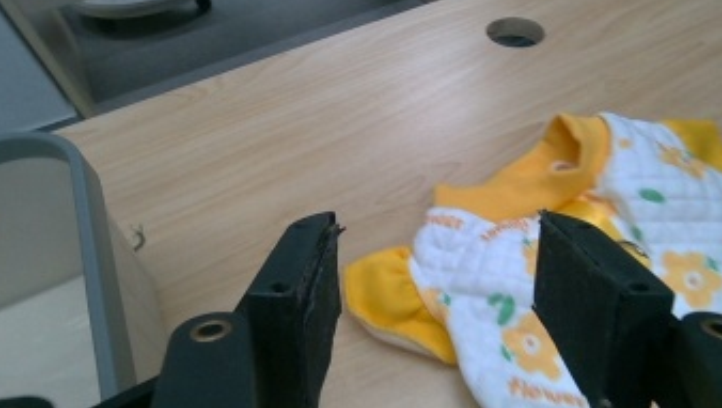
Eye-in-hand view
So how far away from us is the surface at column 693, row 212 in this picture, in cm? Answer: 23cm
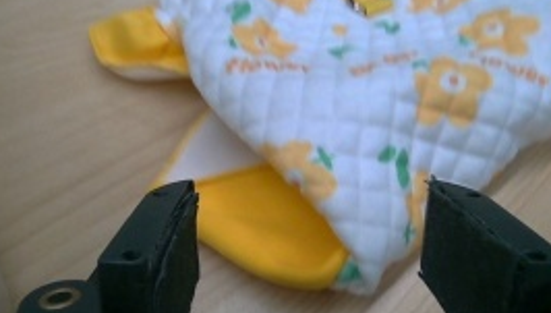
So how far away from us is the surface at column 210, row 100 in this picture, in cm? Answer: 18cm
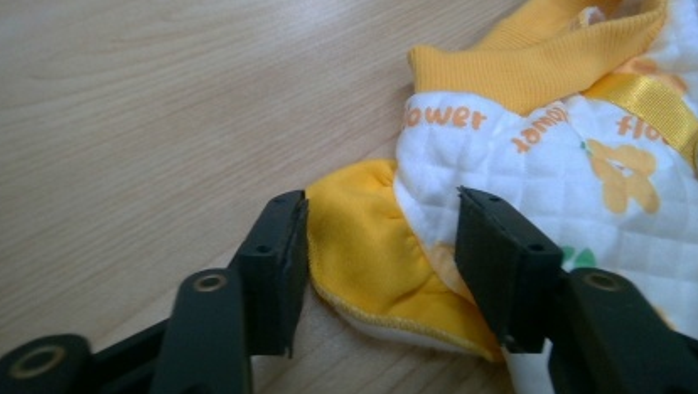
So how far away from us is the surface at column 575, row 295 in this picture, in cm? Answer: 6cm
